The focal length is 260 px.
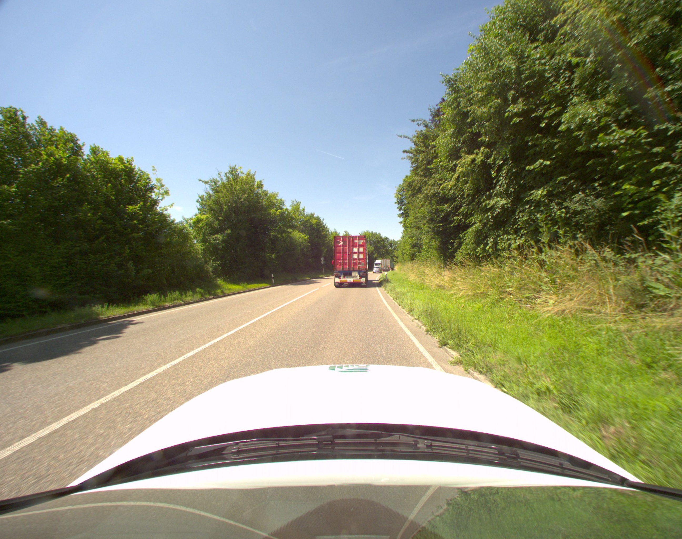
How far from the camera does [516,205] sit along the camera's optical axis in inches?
332

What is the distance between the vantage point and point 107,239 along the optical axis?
37.7 ft

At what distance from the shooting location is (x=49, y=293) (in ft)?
28.6

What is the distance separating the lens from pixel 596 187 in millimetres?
5652

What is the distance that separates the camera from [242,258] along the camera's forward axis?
24.5 meters

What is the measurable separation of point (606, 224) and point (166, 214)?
1892 cm

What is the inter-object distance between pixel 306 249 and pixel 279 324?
129 feet

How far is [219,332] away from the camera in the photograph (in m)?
5.77

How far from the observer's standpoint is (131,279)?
11.9 metres

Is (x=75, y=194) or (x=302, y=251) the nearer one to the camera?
(x=75, y=194)

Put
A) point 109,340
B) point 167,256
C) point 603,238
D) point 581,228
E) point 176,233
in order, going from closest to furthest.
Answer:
1. point 109,340
2. point 603,238
3. point 581,228
4. point 167,256
5. point 176,233

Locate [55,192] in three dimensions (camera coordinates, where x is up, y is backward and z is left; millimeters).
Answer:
(2804, -9638, 10969)

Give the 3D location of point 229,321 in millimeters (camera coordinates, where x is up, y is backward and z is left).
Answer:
(-1450, -7031, 3204)

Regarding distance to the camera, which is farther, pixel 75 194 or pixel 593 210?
pixel 75 194

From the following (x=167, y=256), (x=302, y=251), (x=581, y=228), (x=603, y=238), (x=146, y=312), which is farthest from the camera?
(x=302, y=251)

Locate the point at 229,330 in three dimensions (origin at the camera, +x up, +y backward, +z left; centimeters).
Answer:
(-143, -589, 268)

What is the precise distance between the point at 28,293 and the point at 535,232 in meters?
16.1

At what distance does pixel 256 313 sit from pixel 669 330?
8.62 metres

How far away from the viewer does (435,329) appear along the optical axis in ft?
17.4

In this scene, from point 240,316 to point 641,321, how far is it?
8.62 metres

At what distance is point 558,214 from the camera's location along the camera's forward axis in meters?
6.37

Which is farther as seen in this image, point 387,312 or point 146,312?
point 146,312

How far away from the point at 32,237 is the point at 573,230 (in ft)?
54.7
